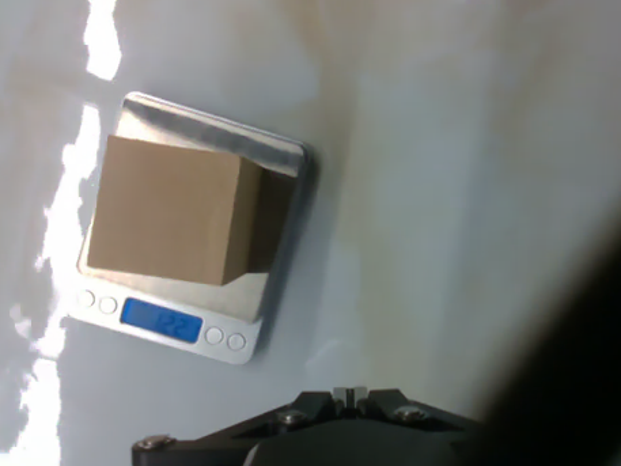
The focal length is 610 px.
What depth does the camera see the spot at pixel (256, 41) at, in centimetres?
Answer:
approximately 34.9 centimetres
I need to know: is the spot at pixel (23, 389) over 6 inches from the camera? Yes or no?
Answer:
yes
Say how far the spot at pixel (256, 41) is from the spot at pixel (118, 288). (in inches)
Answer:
approximately 6.2 inches
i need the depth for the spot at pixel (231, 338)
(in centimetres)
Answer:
approximately 34.4 centimetres
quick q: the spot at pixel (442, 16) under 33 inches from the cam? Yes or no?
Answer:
yes
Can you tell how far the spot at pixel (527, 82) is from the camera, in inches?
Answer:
approximately 13.2 inches
